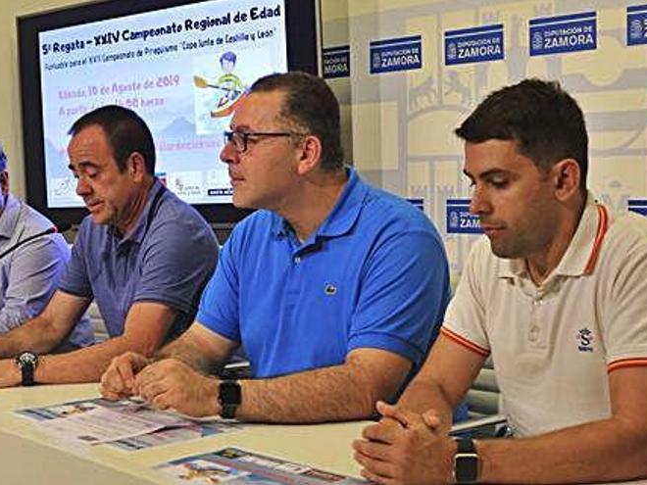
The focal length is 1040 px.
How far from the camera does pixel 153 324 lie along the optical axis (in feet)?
8.19

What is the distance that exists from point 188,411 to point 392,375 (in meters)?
0.39

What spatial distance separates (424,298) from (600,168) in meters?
0.88

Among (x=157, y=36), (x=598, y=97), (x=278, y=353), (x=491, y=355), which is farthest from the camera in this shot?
(x=157, y=36)

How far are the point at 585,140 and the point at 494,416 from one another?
603mm

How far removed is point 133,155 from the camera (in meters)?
2.71

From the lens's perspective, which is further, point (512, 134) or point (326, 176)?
point (326, 176)

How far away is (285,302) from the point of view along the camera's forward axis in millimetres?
2230

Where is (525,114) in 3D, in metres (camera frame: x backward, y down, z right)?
(-1.68, -0.21, 0.33)

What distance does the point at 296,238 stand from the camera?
2269 millimetres

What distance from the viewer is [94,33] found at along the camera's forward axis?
13.4 feet

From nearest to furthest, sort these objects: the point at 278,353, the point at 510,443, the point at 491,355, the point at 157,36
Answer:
the point at 510,443
the point at 491,355
the point at 278,353
the point at 157,36

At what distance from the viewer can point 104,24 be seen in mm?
4019

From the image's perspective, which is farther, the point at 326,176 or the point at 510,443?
the point at 326,176

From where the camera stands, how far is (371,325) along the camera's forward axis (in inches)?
79.6

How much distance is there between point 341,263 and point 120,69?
7.05ft

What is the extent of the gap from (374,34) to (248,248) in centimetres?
118

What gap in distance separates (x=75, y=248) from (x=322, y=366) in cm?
99

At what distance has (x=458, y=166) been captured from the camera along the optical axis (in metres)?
3.05

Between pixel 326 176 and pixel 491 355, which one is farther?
pixel 326 176

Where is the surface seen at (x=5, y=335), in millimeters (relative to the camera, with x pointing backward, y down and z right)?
(-2751, 247, -842)

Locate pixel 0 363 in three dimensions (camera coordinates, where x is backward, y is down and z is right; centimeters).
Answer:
(-231, 27, -72)

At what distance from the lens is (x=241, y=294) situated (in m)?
2.34
